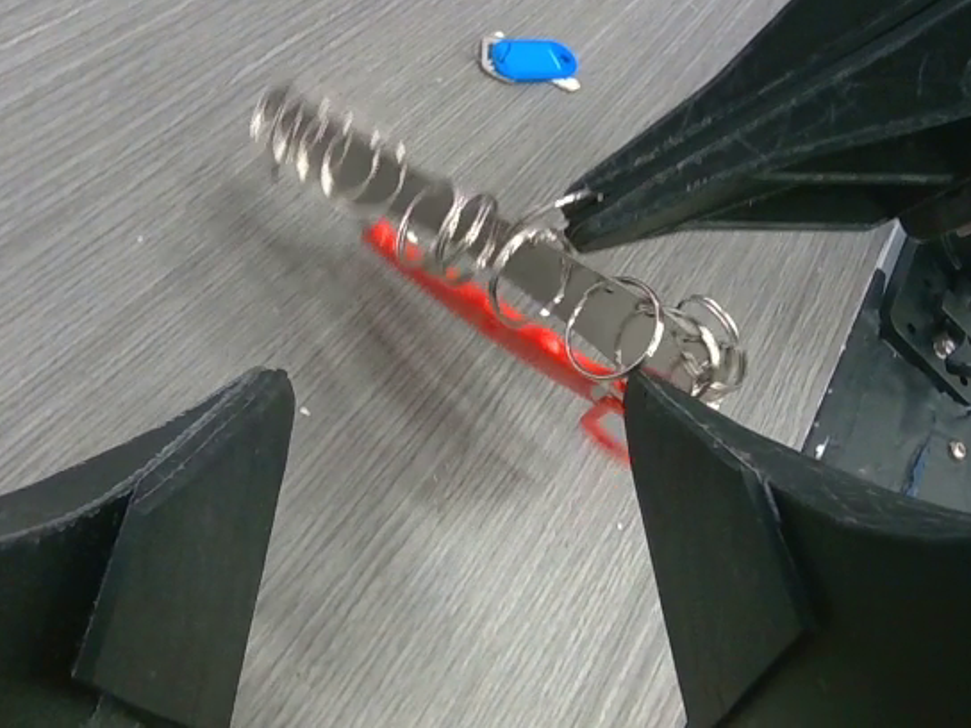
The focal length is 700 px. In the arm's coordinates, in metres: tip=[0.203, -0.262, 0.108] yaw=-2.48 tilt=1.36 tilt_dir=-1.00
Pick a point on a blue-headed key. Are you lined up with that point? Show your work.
Blue-headed key: pixel (513, 59)
Going straight down, the gripper lands at: (349, 478)
Gap right in the image ≈ 0.058 m
Gap up in the image ≈ 0.193 m
Image right, in the arm's axes = (cos(yaw), sin(yaw)) = (cos(-2.48), sin(-2.48)) = (-0.789, -0.614)
Image up, in the arm's axes = (-sin(yaw), cos(yaw)) = (0.614, -0.789)
Move = gap right × image right + gap up × image up = 0.058 × (-0.789, -0.614) + 0.193 × (0.614, -0.789) = (0.073, -0.188) m
Goal = tip + move = (0.203, -0.262) + (0.073, -0.188) = (0.276, -0.450) m
Length of the move = √(0.073² + (-0.188)²) = 0.202 m
Lined up (within 0.02 m)? 0.202 ≥ 0.02, so no
